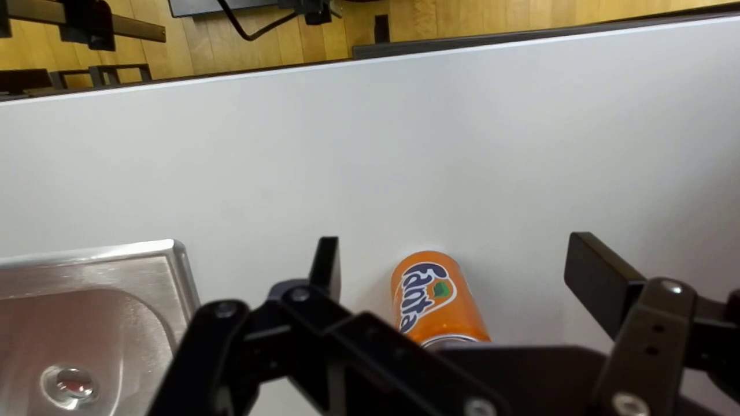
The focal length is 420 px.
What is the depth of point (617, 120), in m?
0.289
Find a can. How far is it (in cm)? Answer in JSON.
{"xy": [435, 309], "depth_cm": 25.0}
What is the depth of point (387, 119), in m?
0.290
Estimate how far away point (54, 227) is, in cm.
32.0
